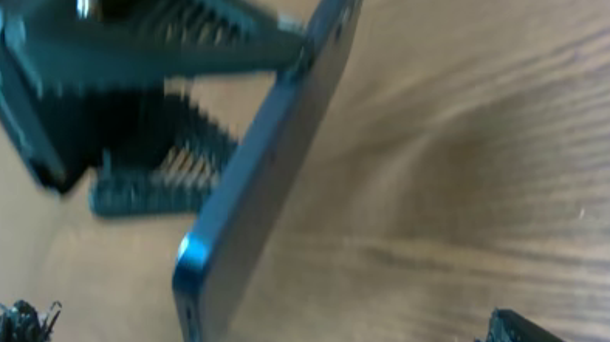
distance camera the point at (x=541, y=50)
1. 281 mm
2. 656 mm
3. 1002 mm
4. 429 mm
1. 281 mm

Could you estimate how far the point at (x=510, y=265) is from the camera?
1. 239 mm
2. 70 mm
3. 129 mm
1. 239 mm

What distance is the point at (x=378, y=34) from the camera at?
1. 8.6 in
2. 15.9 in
2. 15.9 in

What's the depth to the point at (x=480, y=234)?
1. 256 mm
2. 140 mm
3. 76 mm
1. 256 mm

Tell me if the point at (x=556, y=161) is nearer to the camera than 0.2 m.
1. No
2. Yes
1. No

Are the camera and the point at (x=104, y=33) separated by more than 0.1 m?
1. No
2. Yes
2. Yes

